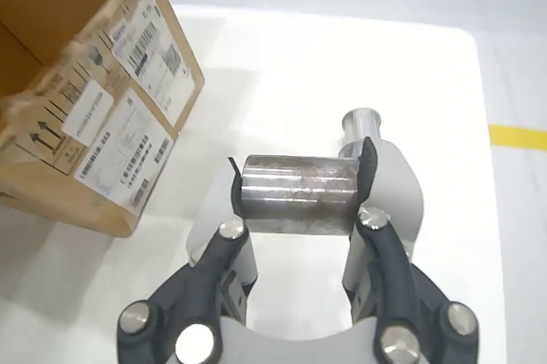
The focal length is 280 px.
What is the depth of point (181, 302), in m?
0.068
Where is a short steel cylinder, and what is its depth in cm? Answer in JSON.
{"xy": [297, 201], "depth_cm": 11.1}
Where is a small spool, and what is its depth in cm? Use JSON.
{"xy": [362, 122], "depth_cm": 29.3}
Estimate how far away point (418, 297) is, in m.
0.067
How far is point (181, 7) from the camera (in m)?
0.502
